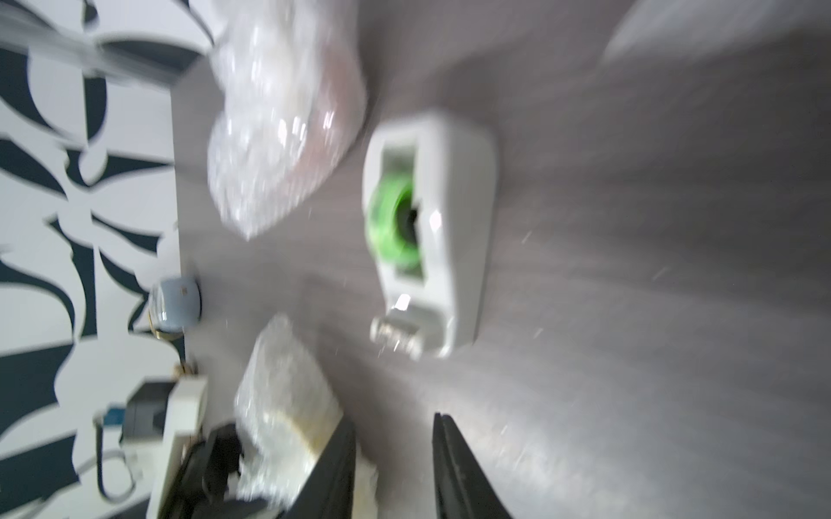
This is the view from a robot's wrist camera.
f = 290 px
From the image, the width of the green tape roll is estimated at 23 mm.
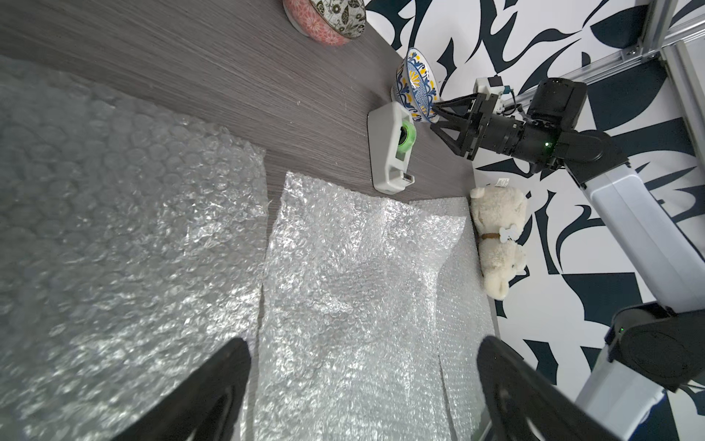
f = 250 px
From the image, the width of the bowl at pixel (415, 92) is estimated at 84 mm.
